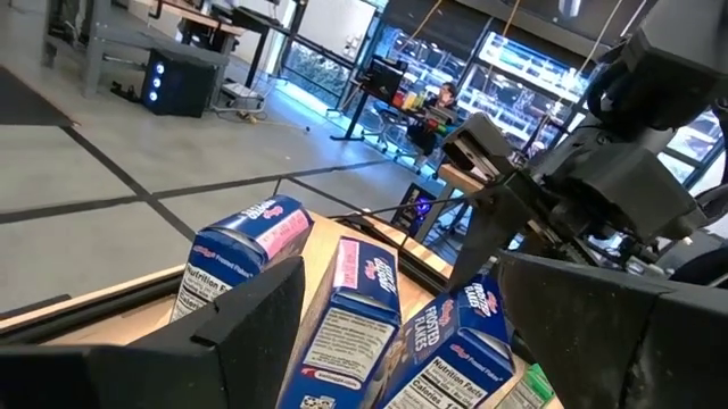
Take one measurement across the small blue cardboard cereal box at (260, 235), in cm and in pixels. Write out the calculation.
Real size ≈ 8.1 cm
Edges: (183, 278), (306, 211)
Size in pixels = sqrt((306 - 183)^2 + (278 - 211)^2) = 140 px
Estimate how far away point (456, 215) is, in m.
2.97
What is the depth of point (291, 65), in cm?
399.8
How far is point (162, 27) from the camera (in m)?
2.62
